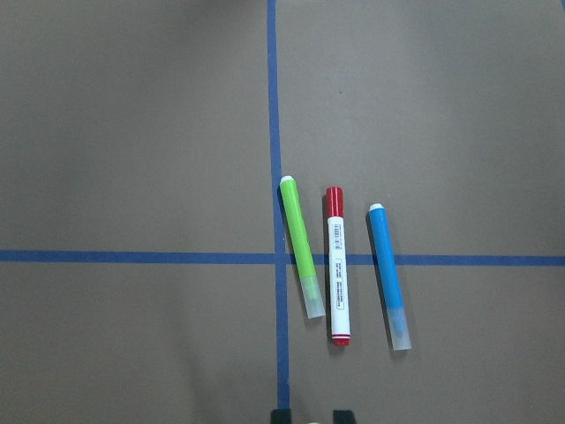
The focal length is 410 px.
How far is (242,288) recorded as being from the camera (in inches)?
14.18

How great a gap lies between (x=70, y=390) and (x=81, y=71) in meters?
0.30

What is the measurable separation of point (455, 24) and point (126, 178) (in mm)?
433

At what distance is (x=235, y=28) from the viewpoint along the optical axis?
46.4 centimetres

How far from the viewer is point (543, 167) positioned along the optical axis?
447 millimetres

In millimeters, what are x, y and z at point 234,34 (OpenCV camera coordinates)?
(-54, -201, 461)

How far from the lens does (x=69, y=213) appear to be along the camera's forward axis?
36.5cm

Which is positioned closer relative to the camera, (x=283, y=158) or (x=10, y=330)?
(x=10, y=330)

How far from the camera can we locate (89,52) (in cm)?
42.9

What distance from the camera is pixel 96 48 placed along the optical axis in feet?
1.42

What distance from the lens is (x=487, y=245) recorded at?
0.40 m

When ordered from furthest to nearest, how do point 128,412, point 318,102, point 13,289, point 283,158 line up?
point 318,102 > point 283,158 > point 13,289 > point 128,412

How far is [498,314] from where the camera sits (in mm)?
380

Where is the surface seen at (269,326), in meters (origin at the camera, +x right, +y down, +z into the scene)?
(-0.011, 0.096, 0.351)

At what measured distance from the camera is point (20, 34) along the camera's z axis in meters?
0.43

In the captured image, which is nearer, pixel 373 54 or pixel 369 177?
pixel 369 177

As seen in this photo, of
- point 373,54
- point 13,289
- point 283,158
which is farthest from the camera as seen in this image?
point 373,54

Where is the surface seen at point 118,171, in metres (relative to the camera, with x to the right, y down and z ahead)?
(-0.154, -0.039, 0.385)

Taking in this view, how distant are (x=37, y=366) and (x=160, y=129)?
0.23 metres

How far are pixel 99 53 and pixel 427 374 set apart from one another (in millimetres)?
449

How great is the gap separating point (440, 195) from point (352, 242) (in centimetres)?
10.9

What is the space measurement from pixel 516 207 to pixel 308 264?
0.23 m

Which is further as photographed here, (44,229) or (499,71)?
(499,71)
